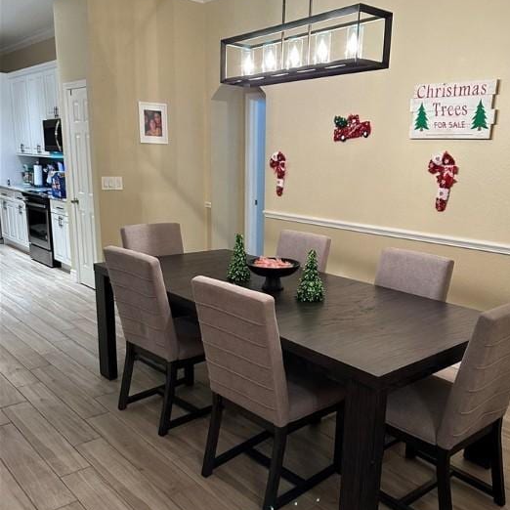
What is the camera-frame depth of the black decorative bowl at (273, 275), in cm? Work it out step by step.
Edges: (248, 267), (299, 267)
Actual size parallel to the image plane ≈ 26.4 cm
Size in the image = 299 - 248 = 51 px
Focal length ≈ 510 px
Depth = focal length × actual size / size in the image = 510 × 26.4 / 51 = 264.0 cm
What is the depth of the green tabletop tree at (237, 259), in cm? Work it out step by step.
Edges: (238, 233), (238, 285)
Actual size parallel to the image plane ≈ 28.7 cm
Size in the image = 285 - 233 = 52 px
Depth = focal length × actual size / size in the image = 510 × 28.7 / 52 = 281.5 cm
